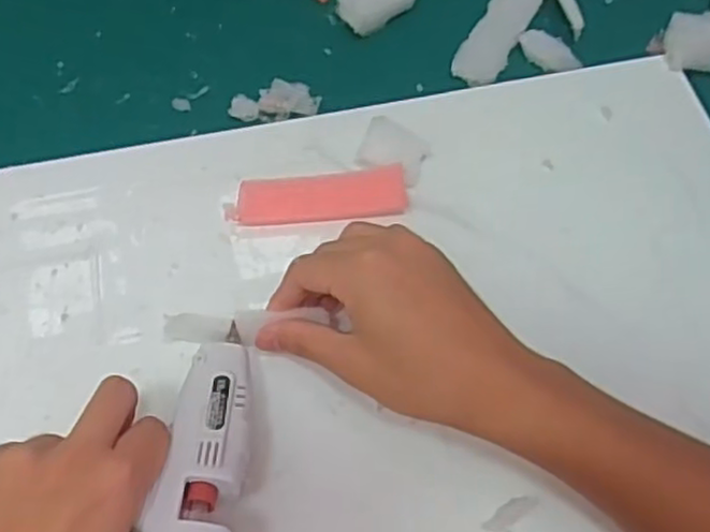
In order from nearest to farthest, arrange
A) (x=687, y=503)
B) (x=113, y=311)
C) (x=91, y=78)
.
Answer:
1. (x=687, y=503)
2. (x=113, y=311)
3. (x=91, y=78)

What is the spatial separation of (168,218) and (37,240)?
0.08 metres

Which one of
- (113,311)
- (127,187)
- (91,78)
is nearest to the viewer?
(113,311)

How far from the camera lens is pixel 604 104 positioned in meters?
0.48

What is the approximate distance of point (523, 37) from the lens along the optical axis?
0.51 meters

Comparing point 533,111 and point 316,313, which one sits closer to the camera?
point 316,313

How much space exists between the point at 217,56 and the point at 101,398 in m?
0.28

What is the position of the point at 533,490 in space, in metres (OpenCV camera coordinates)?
(0.085, 0.109, 0.369)

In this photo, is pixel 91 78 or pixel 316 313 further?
pixel 91 78

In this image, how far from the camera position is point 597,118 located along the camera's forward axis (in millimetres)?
480

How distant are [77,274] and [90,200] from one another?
0.05 meters

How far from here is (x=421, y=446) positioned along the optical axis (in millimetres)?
376

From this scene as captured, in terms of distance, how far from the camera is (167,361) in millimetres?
392

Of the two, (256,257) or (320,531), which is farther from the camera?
(256,257)

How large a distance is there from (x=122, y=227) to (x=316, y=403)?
159 mm

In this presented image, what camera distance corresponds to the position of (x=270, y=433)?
1.230ft

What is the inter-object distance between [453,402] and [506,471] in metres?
0.07

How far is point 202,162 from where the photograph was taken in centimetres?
45.6

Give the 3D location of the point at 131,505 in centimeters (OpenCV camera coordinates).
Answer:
(-9.1, 9.7, 29.1)

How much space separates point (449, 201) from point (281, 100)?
12.8 centimetres

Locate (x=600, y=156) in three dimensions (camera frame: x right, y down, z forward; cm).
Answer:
(14.6, -6.6, 46.6)

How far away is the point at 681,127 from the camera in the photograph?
0.48 m

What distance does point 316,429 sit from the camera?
37.8cm
